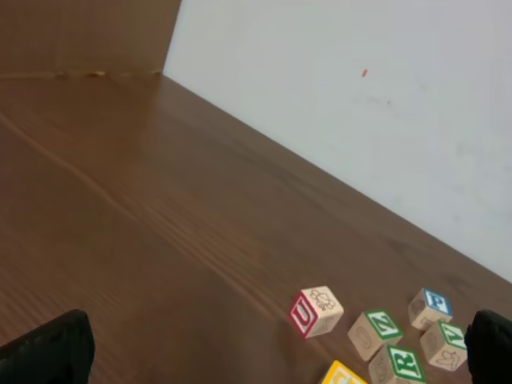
The block at (315, 310): still ahead of the fingertips after they advance 27 centimetres in the direction they face? Reply YES or NO. Answer: NO
left or right of the jaws: the small cube at (374, 333) Answer: right
camera to the small cube at (374, 333) distance pls
A rough figure will do. Don't use digits. Answer: thirty-three centimetres
